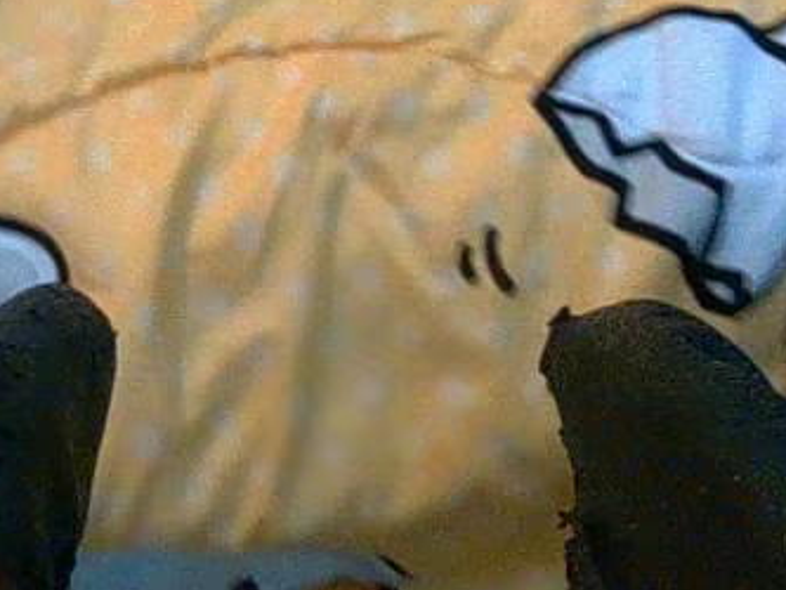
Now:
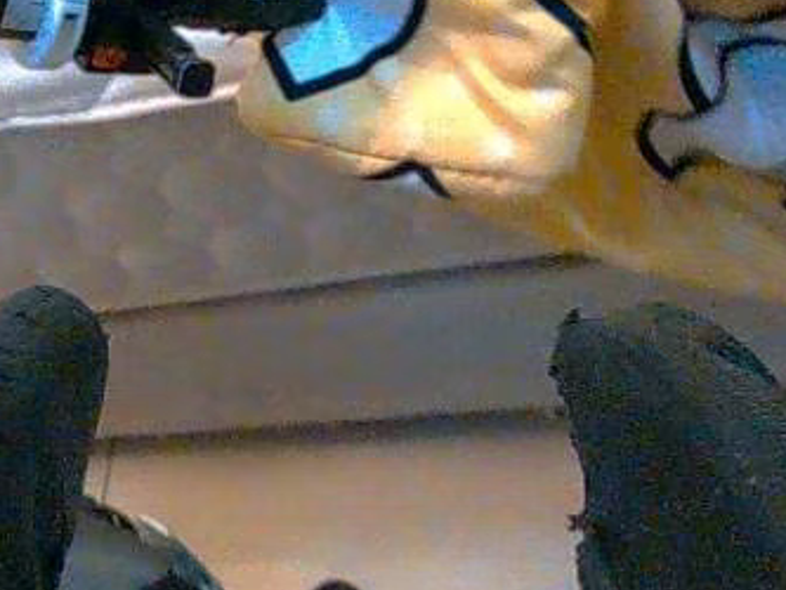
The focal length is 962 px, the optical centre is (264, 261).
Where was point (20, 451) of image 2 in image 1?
on the gripper
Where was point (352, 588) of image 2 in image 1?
out of view
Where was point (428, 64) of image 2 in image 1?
out of view
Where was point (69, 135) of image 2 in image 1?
out of view
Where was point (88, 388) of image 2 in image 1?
on the gripper
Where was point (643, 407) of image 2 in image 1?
on the gripper
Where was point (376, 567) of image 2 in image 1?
out of view
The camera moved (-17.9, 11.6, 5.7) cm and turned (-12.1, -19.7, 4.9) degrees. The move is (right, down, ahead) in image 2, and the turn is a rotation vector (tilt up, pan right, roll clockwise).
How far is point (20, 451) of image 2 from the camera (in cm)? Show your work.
Same point in image 1: it moves with the camera, so can't triangulate
Depth ≈ 7.4 cm
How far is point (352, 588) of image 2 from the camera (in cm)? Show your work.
Same point in image 1: out of view, so can't triangulate
Depth ≈ 78.2 cm
